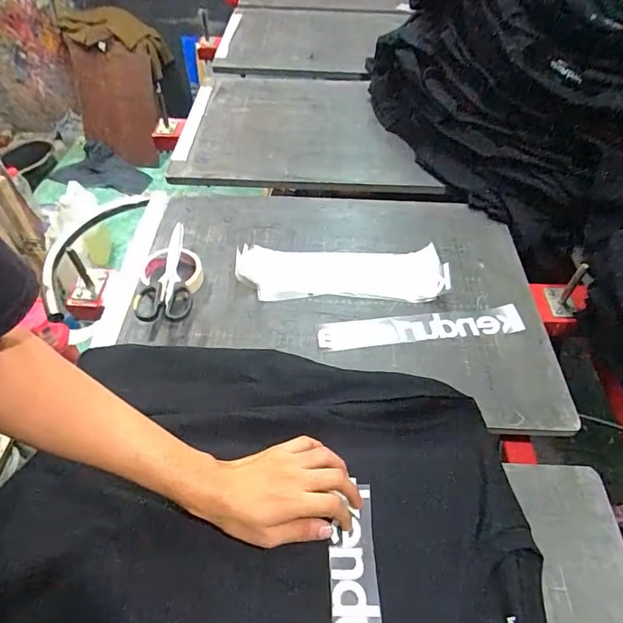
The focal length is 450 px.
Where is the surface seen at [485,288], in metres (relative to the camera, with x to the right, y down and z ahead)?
(0.274, -0.036, 0.703)

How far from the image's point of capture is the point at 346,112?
1.080m

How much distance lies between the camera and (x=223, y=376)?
58.1 cm

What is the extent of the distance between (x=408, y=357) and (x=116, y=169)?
2363 mm

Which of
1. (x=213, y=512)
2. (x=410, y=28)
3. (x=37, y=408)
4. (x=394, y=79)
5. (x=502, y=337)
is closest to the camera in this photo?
(x=37, y=408)

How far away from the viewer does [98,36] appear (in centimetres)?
233.5

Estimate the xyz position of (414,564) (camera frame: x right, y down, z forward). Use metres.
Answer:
(0.107, 0.264, 0.465)

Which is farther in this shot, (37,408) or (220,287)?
(220,287)

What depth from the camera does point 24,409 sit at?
1.249ft

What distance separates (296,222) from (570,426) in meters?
0.516

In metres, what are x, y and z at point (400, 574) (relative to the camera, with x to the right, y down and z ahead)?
(0.092, 0.272, 0.461)

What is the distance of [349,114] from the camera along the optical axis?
1074 mm

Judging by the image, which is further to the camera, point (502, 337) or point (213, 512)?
point (502, 337)

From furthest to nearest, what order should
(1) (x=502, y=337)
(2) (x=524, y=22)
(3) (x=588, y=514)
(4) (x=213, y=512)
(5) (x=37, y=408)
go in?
(2) (x=524, y=22)
(1) (x=502, y=337)
(3) (x=588, y=514)
(4) (x=213, y=512)
(5) (x=37, y=408)

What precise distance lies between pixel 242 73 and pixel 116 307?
2.286 ft

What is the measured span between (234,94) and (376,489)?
0.966 m

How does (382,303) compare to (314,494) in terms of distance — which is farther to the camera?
(382,303)

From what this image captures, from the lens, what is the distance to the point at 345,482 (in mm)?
458

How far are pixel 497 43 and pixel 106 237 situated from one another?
1624mm

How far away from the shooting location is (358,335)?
637mm

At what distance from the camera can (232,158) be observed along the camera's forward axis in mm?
933

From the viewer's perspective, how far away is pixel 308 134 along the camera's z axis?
100.2 cm

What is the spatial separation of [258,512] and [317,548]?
8.1cm
